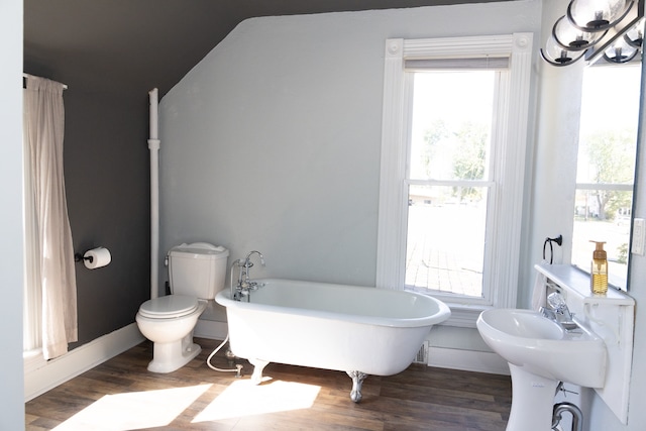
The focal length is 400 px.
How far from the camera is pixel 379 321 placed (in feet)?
7.80

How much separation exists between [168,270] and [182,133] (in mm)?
1189

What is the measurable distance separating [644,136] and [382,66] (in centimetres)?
193

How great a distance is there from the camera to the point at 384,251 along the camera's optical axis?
3125 mm

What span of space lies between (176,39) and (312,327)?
2278 millimetres

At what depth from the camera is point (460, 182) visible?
9.93ft

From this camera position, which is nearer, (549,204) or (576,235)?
(576,235)

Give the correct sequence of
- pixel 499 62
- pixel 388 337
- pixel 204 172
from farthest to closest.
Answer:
pixel 204 172 → pixel 499 62 → pixel 388 337

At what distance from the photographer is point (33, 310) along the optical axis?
2.56 m

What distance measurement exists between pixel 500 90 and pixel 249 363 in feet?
8.98

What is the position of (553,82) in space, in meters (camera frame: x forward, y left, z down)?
(2.52, -1.44, -0.83)

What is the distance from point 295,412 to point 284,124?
210 centimetres

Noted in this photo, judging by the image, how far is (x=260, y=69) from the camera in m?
3.30

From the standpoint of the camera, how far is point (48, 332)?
2486mm

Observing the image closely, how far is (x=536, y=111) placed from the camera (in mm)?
2822

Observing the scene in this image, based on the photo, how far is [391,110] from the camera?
304 centimetres

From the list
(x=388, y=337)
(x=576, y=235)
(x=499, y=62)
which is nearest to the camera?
(x=576, y=235)

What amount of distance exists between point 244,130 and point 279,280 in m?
1.26

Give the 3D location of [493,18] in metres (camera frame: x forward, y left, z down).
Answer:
(2.86, -1.21, -1.40)

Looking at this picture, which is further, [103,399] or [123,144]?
[123,144]

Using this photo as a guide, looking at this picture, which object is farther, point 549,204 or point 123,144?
point 123,144

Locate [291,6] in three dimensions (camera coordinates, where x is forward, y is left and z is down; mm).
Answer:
(3057, 241, -1581)

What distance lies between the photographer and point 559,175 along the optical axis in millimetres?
2312
